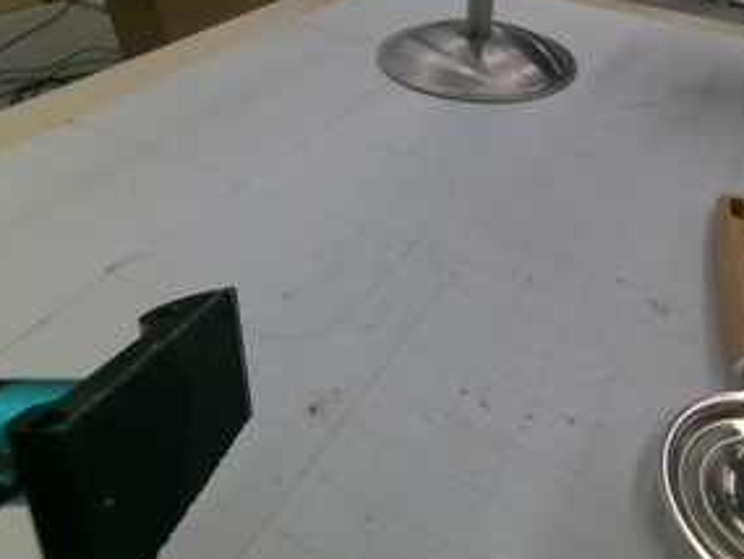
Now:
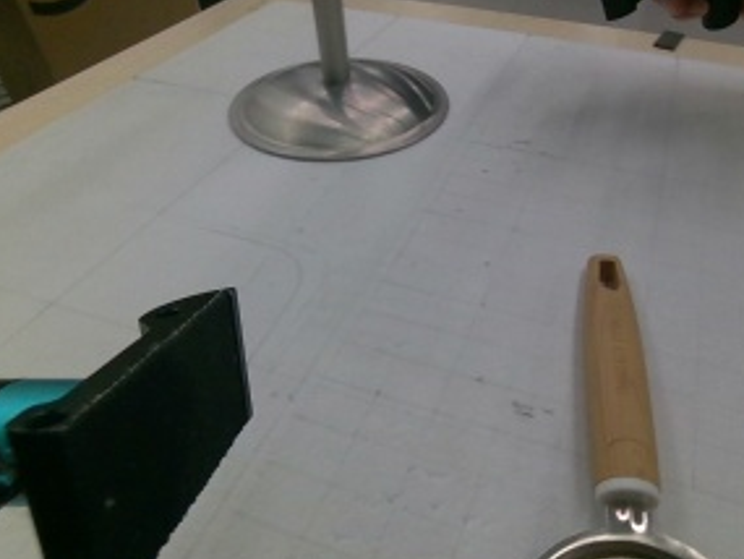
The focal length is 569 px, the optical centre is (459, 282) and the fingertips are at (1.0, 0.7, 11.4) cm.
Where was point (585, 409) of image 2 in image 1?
[716, 312]
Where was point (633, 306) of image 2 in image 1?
out of view
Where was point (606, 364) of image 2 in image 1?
[743, 272]
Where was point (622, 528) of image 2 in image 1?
out of view
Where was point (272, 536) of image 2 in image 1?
[446, 370]
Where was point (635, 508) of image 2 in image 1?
out of view
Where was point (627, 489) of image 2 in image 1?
out of view
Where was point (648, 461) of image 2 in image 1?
out of view
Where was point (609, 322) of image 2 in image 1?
[743, 243]
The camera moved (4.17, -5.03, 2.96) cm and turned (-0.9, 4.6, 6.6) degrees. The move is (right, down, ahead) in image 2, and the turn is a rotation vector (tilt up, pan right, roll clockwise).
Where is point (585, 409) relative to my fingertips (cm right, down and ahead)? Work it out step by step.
Match in image 1: (716, 312)
Lens distortion: small
With the camera's turn undone = (716, 312) rotated by (0.9, -4.6, -6.6) degrees = (664, 276)
Parallax in y = 276 - 409 = -133 px
Pixels from centre = 276 - 282 = -6 px
Depth = (focal length * move down - pixels from centre * move ahead) / parallax = (569 * (-5.03) - (-6) * 2.96) / (-133) = (-2862.07 - (-17.76)) / (-133) = -2844.31 / (-133) = 21.4 cm
Right of the camera = (x - centre x) * depth / focal length = (585 - 459) * 21.4 / 569 = 4.7 cm
Down from the camera = (y - centre y) * depth / focal length = (409 - 282) * 21.4 / 569 = 4.8 cm
From the fingertips = (right, down, depth) - fingertips = (4.7, 4.8, 21.4) - (1.0, 0.7, 11.4) = (3.7, 4.1, 10.0) cm
Between the fingers? no
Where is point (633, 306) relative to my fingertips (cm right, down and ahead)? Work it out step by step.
Match in image 1: out of view, so can't triangulate
Estimated depth ≈ 24.3 cm
Right of the camera = (x - centre x) * depth / focal length = (633 - 459) * 24.3 / 569 = 7.4 cm
Down from the camera = (y - centre y) * depth / focal length = (306 - 282) * 24.3 / 569 = 1.0 cm
From the fingertips = (right, down, depth) - fingertips = (7.4, 1.0, 24.3) - (1.0, 0.7, 11.4) = (6.4, 0.3, 12.9) cm
Between the fingers? no
